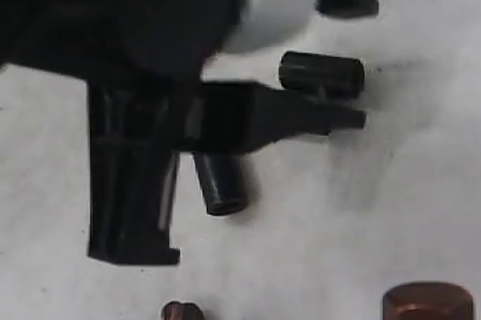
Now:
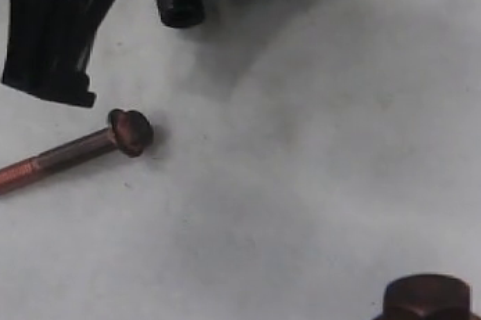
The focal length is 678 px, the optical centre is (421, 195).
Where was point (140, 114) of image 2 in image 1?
[192, 304]
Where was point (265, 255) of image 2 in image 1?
out of view
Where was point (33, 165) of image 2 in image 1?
out of view
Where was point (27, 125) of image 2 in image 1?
[94, 316]
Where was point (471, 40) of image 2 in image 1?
out of view
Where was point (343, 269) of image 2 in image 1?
out of view
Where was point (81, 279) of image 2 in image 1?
out of view
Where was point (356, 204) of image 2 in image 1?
out of view
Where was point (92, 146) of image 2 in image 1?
out of view
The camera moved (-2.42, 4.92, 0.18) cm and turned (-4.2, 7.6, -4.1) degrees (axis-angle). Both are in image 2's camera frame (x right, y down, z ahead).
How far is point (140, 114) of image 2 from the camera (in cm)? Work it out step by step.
Same point in image 1: (192, 304)
Lens distortion: small
With the camera's turn undone = (192, 304) rotated by (4.2, -7.6, 4.1) degrees = (83, 238)
Disparity in y = 238 - 114 = 124 px
Pixels from centre = 238 - 195 = 43 px
Depth = (focal length * move down - pixels from centre * move ahead) / disparity = (678 * 4.92 - 43 * 0.18) / 124 = (3335.76 - 7.74) / 124 = 3328.02 / 124 = 26.8 cm
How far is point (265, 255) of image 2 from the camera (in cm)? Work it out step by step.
Same point in image 1: out of view, so can't triangulate
Depth: about 27.0 cm
